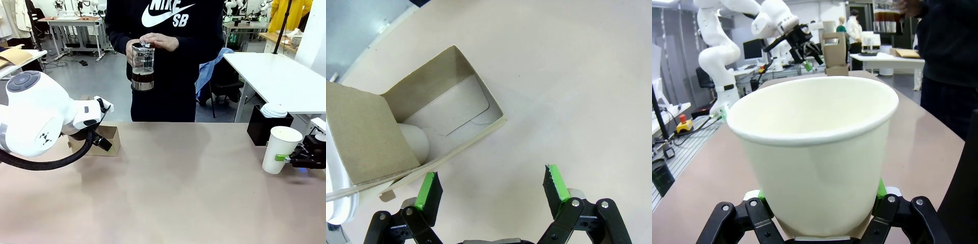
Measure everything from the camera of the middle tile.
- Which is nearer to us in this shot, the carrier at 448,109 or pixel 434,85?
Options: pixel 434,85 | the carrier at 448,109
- pixel 434,85
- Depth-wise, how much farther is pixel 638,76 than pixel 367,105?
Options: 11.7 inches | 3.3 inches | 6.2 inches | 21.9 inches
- 3.3 inches
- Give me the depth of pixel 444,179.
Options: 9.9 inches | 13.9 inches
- 9.9 inches
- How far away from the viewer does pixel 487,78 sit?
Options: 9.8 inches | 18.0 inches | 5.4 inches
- 9.8 inches
